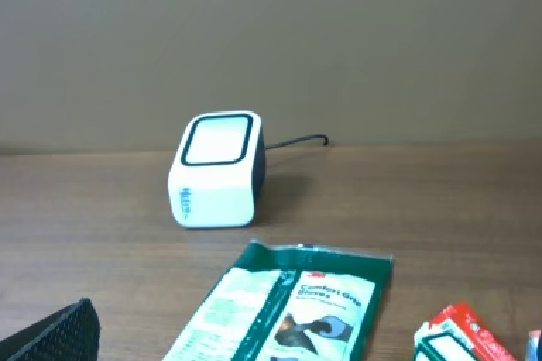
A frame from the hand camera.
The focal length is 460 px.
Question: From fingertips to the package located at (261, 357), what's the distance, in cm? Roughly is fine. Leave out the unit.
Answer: 23

